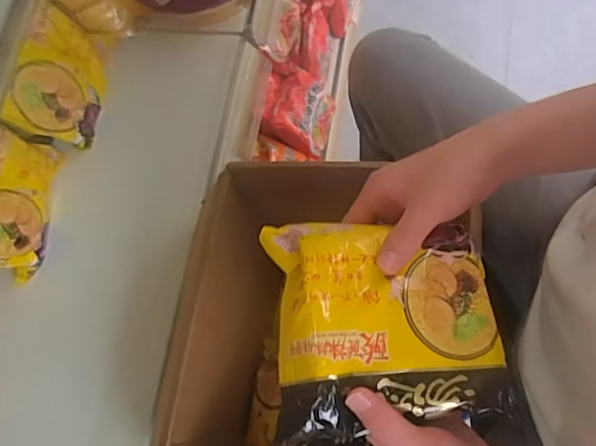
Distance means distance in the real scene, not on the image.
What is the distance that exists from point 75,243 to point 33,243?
43 mm

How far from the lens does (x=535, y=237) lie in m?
0.478

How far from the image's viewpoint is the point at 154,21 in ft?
2.481

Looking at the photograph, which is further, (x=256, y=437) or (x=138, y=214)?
(x=138, y=214)

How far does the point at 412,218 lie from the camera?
324mm

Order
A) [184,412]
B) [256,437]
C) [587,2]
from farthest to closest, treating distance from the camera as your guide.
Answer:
1. [587,2]
2. [256,437]
3. [184,412]

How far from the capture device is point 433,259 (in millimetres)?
332

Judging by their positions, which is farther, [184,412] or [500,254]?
[500,254]

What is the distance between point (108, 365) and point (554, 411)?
49.7cm

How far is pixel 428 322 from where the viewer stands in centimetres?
30.9

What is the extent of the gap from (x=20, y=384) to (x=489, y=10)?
4.295 ft

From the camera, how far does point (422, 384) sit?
298 millimetres

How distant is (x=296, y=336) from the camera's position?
0.298m

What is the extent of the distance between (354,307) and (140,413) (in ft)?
1.347

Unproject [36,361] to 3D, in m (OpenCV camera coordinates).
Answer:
(-0.292, 0.162, 0.625)

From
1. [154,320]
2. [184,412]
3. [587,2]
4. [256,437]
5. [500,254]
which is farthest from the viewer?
[587,2]

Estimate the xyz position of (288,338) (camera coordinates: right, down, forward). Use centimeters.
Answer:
(-0.5, 7.1, 30.6)

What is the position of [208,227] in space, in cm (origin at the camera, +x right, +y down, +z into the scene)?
(-8.0, 0.8, 50.4)

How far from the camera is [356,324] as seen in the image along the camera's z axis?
29.8 centimetres

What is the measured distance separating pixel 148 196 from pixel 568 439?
0.549 m

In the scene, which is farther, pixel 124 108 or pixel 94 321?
pixel 124 108

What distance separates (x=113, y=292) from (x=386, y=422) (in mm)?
451

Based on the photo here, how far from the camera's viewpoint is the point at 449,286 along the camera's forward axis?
0.326 meters
